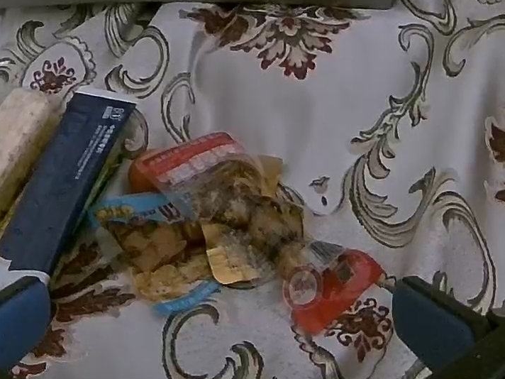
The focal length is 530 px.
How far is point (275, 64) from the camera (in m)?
0.368
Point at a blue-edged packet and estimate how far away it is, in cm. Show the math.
Position in the image: (145, 235)
Edge pixels: (124, 272), (189, 220)
Size in pixels = sqrt((189 - 124)^2 + (272 - 220)^2) = 83 px
True size ≈ 4.7 cm
Distance from the camera = focal length * true size / size in pixels = 530 * 4.7 / 83 = 30.0 cm
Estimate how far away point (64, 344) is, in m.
0.245
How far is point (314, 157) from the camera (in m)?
0.348
